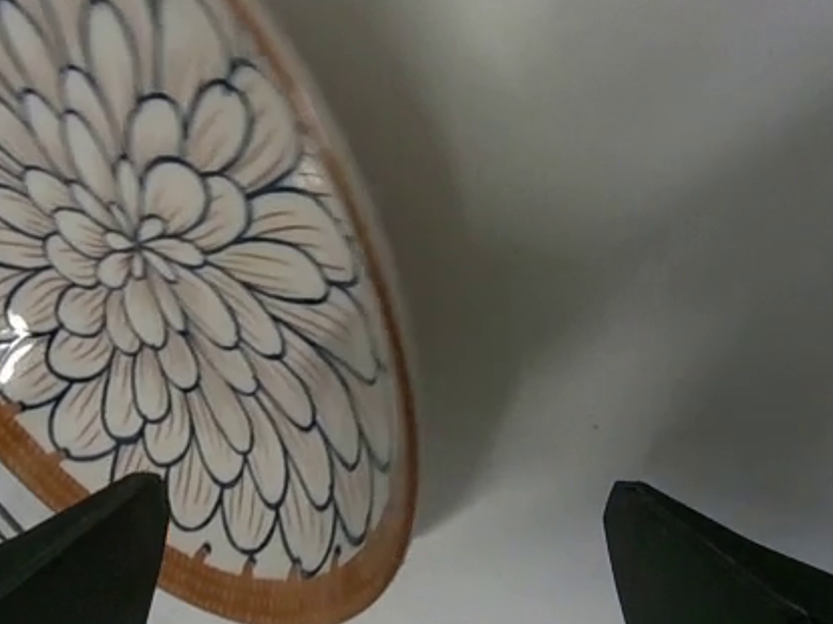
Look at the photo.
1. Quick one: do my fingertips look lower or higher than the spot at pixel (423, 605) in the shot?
higher
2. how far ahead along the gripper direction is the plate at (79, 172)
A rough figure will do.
~9 cm
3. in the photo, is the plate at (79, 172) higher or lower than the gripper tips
higher
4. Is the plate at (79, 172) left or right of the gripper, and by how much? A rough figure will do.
left 8 cm
